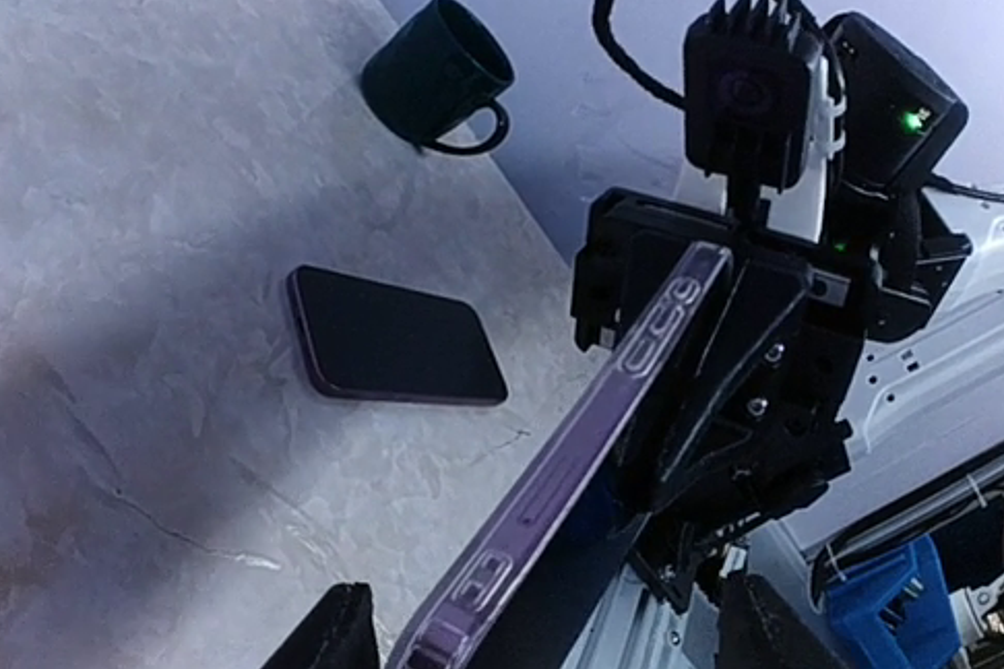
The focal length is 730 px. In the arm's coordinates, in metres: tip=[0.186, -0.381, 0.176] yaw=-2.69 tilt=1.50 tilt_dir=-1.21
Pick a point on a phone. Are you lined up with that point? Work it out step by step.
Phone: at (379, 339)
Going straight down, the gripper lands at: (492, 636)
Offset right in the image ~ 0.056 m (measured in the arm's xy plane; from this camera angle, the point appears left of the landing spot)
Offset up in the image ~ 0.237 m
Image right, in the arm's axes = (cos(yaw), sin(yaw)) = (cos(-2.69), sin(-2.69)) = (-0.900, -0.436)
Image up, in the arm's axes = (-sin(yaw), cos(yaw)) = (0.436, -0.900)
Move = offset right * image right + offset up * image up = 0.056 * (-0.900, -0.436) + 0.237 * (0.436, -0.900) = (0.053, -0.238) m
Goal = tip + move = (0.186, -0.381) + (0.053, -0.238) = (0.239, -0.619) m
Distance to move = sqrt(0.053**2 + (-0.238)**2) = 0.244 m
Lined up (within 0.02 m)? 0.244 >= 0.02, so no
